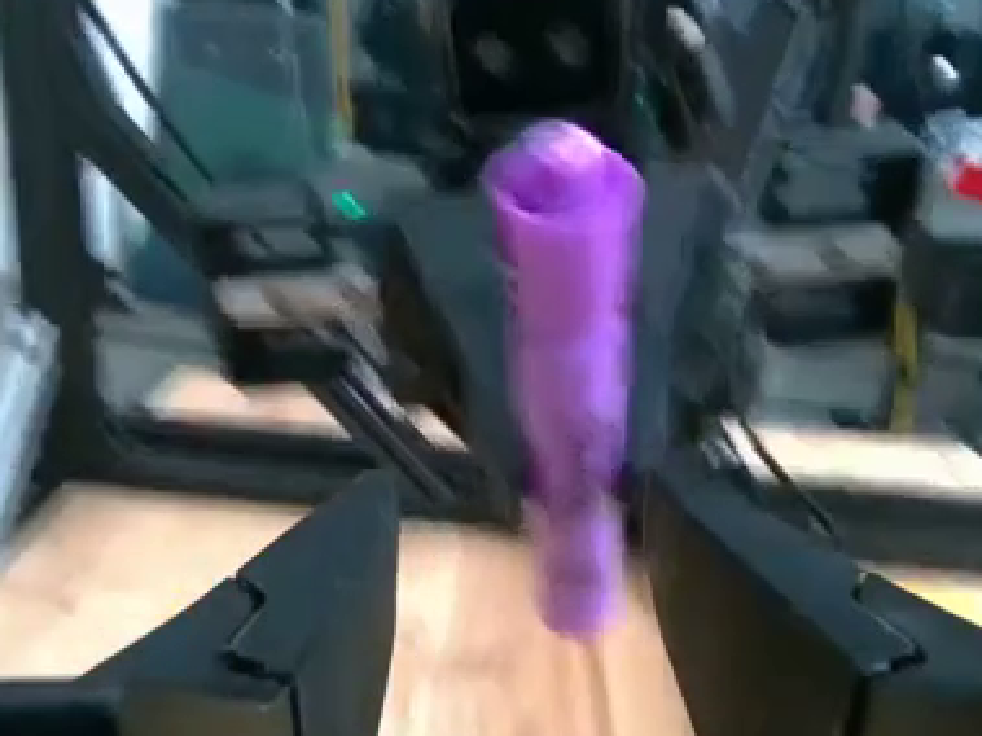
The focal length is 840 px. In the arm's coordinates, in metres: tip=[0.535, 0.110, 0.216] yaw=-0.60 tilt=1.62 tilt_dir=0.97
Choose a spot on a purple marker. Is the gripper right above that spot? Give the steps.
Purple marker: at (566, 369)
Spot straight below the gripper: below the image
Offset right in the image: about 0.006 m
Offset up in the image: about 0.023 m
Image right, in the arm's axes = (cos(yaw), sin(yaw)) = (cos(-0.60), sin(-0.60)) = (0.825, -0.565)
Image up, in the arm's axes = (-sin(yaw), cos(yaw)) = (0.565, 0.825)
Move = offset right * image right + offset up * image up = 0.006 * (0.825, -0.565) + 0.023 * (0.565, 0.825) = (0.018, 0.016) m
New position = tip + move = (0.535, 0.110) + (0.018, 0.016) = (0.553, 0.126) m
Distance to move = sqrt(0.018^2 + 0.016^2) = 0.024 m
Lined up (within 0.02 m)? 0.024 >= 0.02, so no
